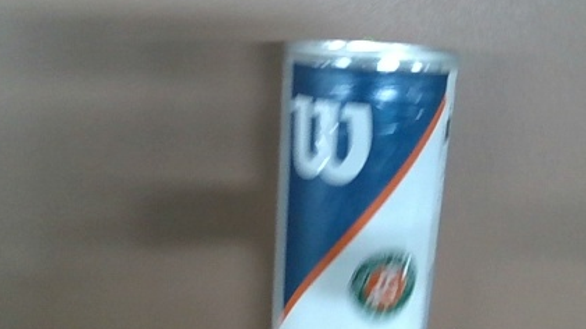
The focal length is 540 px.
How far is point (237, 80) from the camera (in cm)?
26.1
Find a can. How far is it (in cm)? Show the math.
Position in the image: (363, 287)
Edge pixels: (276, 258), (432, 265)
Size in pixels = sqrt((432 - 276)^2 + (265 - 258)^2) = 156 px
Physical size ≈ 6.6 cm
Depth = focal length * physical size / size in pixels = 540 * 6.6 / 156 = 22.8 cm
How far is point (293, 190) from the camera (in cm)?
21.6
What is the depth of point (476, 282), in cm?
29.1
